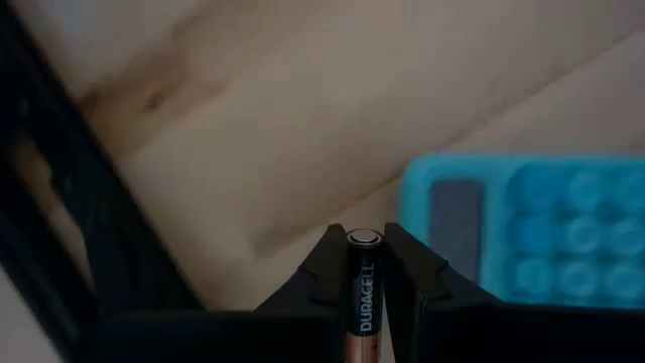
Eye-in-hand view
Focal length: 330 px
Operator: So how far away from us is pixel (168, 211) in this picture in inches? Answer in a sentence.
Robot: Relative to the camera, pixel (168, 211) sits at a depth of 7.5 inches.
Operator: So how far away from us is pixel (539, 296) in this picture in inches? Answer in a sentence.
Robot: Relative to the camera, pixel (539, 296) sits at a depth of 6.1 inches.
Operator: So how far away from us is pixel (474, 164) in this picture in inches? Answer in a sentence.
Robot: Relative to the camera, pixel (474, 164) sits at a depth of 6.1 inches.
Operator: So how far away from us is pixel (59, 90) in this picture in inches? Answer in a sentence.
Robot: Relative to the camera, pixel (59, 90) sits at a depth of 7.2 inches.
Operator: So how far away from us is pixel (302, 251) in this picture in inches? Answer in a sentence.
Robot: Relative to the camera, pixel (302, 251) sits at a depth of 7.4 inches.
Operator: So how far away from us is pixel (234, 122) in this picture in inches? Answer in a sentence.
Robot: Relative to the camera, pixel (234, 122) sits at a depth of 7.3 inches.
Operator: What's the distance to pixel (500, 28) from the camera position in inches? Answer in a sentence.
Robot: Pixel (500, 28) is at a depth of 6.7 inches.
